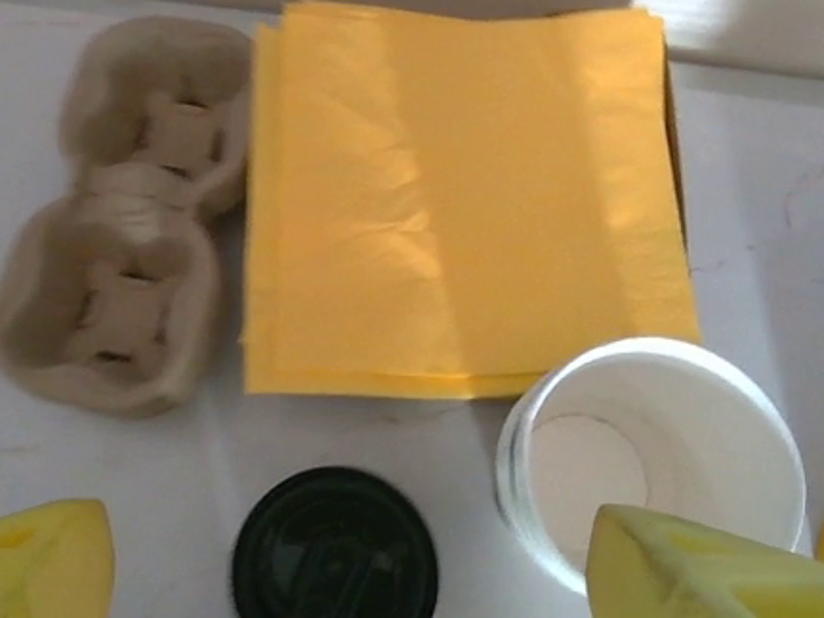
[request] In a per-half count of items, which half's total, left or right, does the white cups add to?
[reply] Right
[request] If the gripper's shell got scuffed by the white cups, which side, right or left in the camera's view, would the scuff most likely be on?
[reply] Right
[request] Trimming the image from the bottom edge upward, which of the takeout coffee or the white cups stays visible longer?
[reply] The white cups
